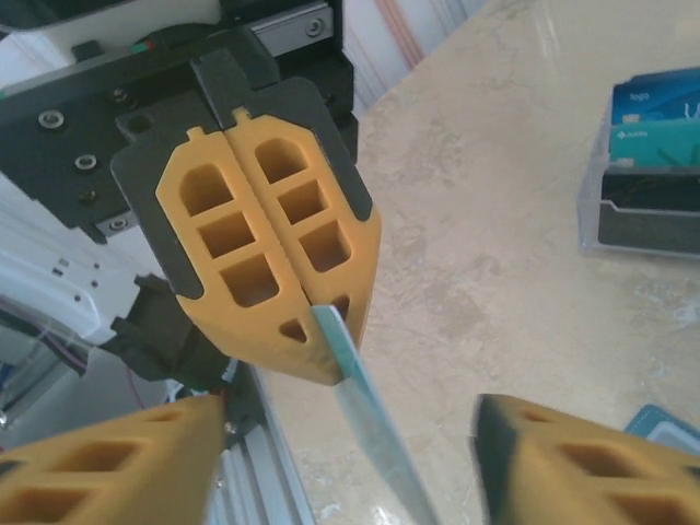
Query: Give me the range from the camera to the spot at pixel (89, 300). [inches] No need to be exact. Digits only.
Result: 15
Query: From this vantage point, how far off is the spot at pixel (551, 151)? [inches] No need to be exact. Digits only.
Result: 17
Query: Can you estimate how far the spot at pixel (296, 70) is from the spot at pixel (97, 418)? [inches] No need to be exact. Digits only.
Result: 25
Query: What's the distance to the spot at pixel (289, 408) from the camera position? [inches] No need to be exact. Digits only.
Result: 17
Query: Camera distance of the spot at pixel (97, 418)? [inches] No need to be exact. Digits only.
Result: 24
